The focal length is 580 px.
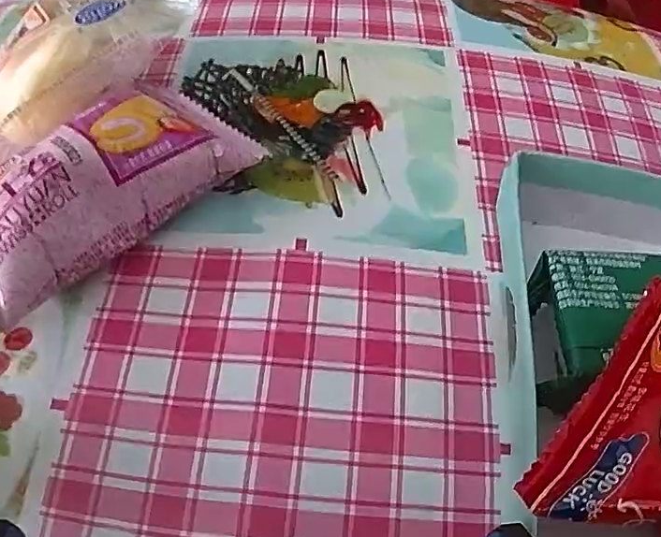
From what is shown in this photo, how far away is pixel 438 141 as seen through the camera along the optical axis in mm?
225

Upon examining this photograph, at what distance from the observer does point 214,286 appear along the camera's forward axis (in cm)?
18.0

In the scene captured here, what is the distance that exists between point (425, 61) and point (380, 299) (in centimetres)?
13.0

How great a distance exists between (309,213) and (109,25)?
3.91 inches

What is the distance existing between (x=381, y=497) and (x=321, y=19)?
22.2cm

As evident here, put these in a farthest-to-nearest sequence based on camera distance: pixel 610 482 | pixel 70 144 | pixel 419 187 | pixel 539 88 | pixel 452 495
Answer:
pixel 539 88 → pixel 419 187 → pixel 70 144 → pixel 452 495 → pixel 610 482

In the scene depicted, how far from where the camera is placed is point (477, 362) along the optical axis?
0.555 ft

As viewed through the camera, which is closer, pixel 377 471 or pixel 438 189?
pixel 377 471

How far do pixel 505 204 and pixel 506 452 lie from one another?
7.6cm

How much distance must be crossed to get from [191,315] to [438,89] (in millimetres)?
147

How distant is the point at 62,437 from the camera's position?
145 millimetres

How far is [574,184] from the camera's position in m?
0.187

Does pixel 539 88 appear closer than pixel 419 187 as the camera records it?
No

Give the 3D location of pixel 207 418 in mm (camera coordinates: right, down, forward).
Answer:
(-34, 41, 153)

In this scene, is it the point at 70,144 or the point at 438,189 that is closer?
the point at 70,144

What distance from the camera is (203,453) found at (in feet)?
0.481

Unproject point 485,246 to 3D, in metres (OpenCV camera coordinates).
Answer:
(0.054, -0.009, 0.197)

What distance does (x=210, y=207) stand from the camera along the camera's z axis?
0.201 meters

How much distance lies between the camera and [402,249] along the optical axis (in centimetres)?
19.3

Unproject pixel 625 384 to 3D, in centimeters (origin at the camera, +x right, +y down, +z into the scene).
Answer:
(7.2, 2.5, 12.4)

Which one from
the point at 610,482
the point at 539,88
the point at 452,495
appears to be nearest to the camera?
the point at 610,482

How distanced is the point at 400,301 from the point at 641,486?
0.096m

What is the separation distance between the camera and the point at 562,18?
284 millimetres
